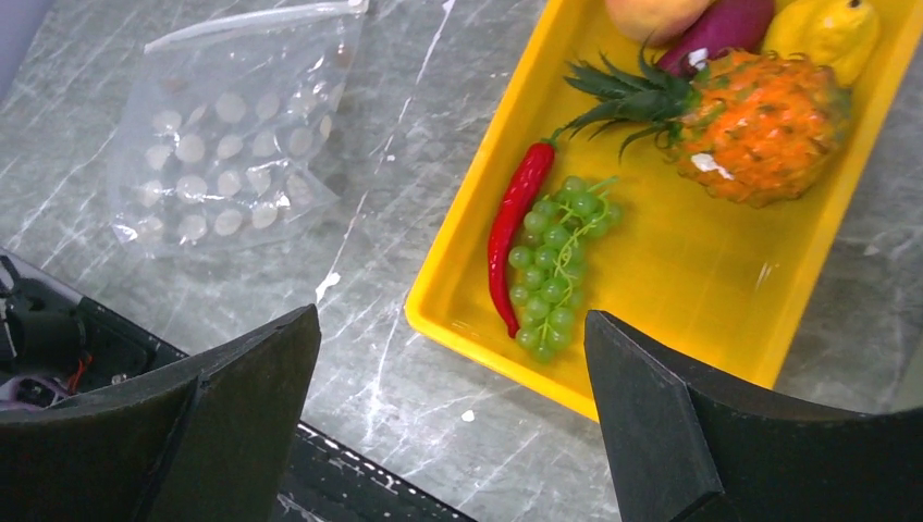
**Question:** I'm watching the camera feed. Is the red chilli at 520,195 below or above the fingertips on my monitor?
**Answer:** In the photo, the red chilli at 520,195 is above the fingertips.

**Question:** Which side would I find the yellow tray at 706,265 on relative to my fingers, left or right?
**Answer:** Right, as far as I can tell.

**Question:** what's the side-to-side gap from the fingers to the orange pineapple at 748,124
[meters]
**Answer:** Estimate: 0.179 meters to the right.

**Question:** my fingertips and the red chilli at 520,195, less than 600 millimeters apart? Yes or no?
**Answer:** Yes

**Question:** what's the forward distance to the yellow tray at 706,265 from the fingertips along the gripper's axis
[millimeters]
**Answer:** 153 millimeters ahead.

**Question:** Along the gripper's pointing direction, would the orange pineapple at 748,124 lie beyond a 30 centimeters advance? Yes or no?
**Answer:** No

